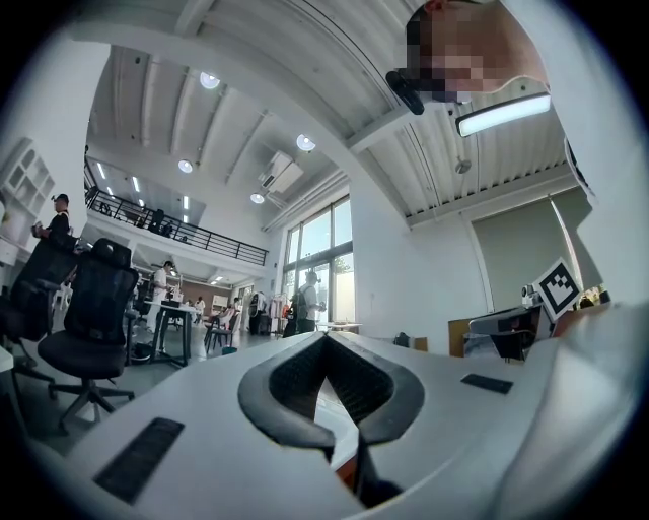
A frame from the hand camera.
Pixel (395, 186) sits 2354 millimeters from the camera.
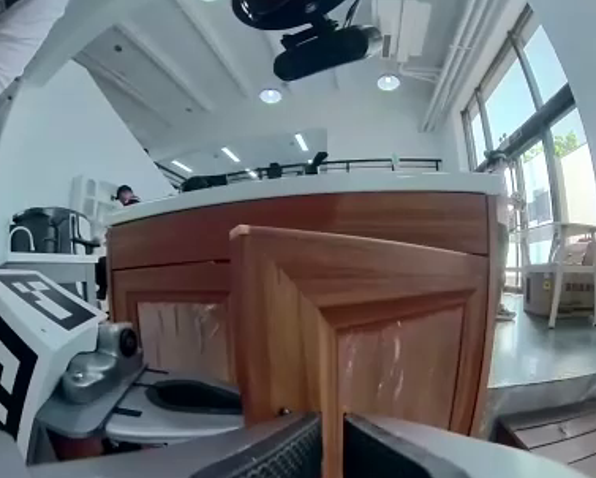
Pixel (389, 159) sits 7281 millimeters from the camera.
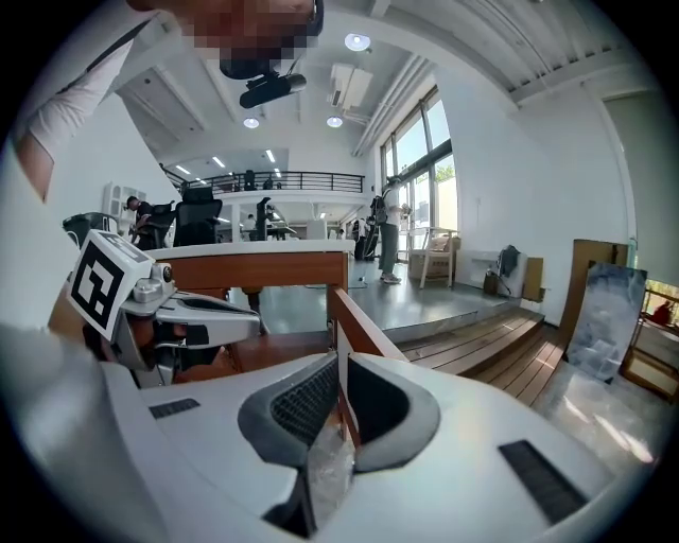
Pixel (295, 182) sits 6679 millimeters from the camera.
